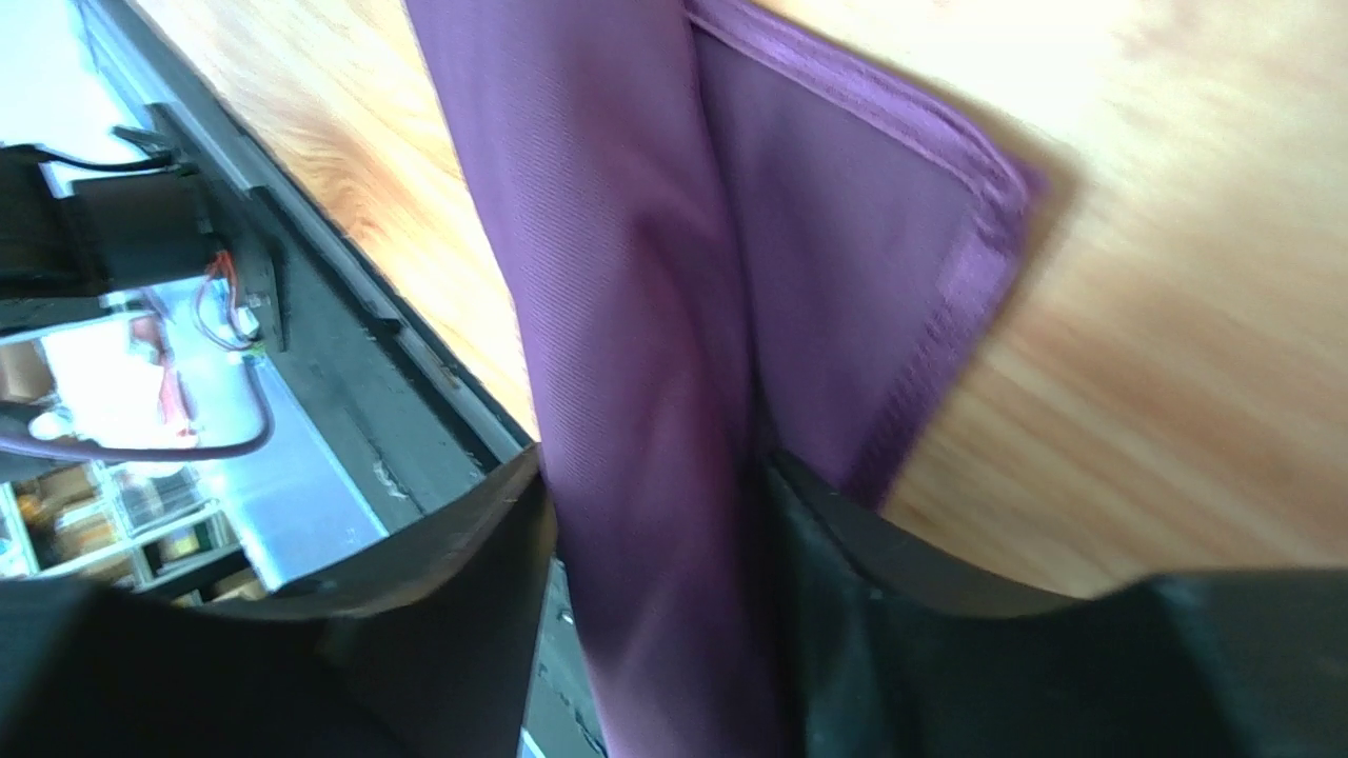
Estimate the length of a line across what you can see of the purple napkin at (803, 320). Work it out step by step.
True size ≈ 8.5 cm
Edge pixels: (534, 393), (1013, 264)
Size in the image = √((1013 - 534)² + (393 - 264)²) = 496 px
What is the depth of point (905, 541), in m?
0.089
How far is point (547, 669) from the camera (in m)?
0.267
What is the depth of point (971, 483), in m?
0.120
